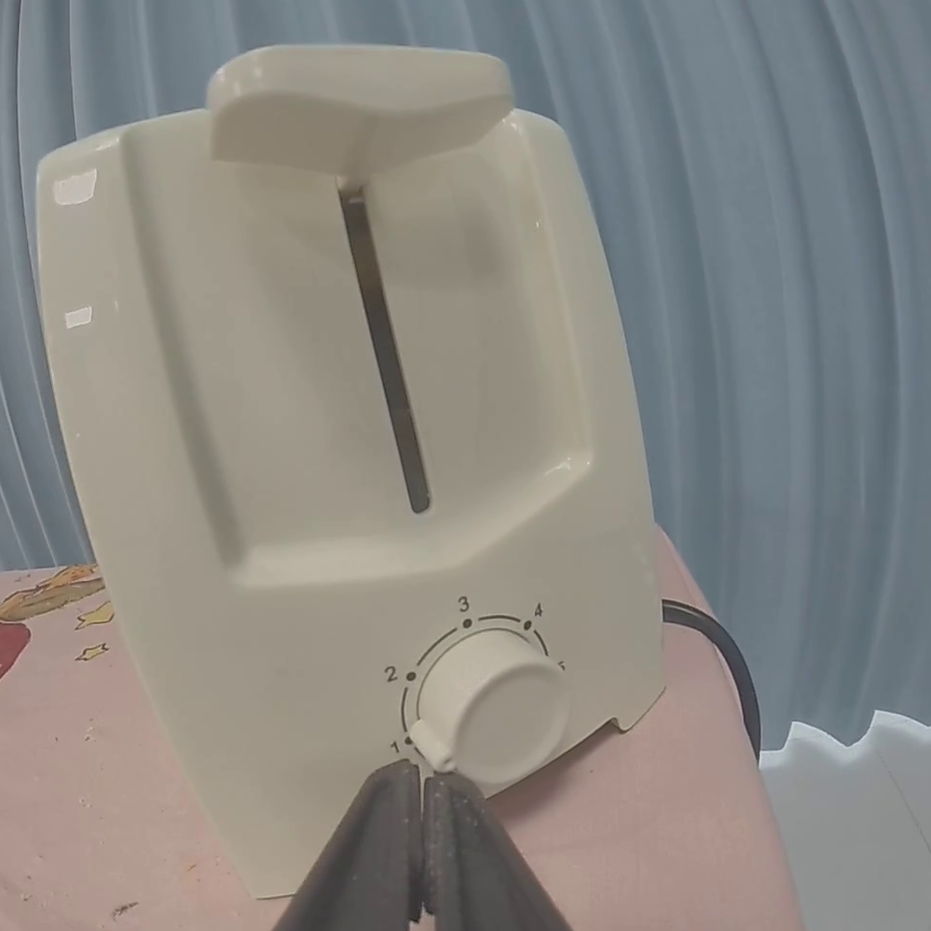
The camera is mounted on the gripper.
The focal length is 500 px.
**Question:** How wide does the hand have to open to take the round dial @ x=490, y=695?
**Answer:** 3.0 centimetres.

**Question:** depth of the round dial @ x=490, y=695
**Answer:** 8.5 centimetres.

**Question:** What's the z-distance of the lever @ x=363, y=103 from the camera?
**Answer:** 5.5 centimetres.

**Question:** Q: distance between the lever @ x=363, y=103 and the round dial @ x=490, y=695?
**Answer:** 9.5 centimetres.

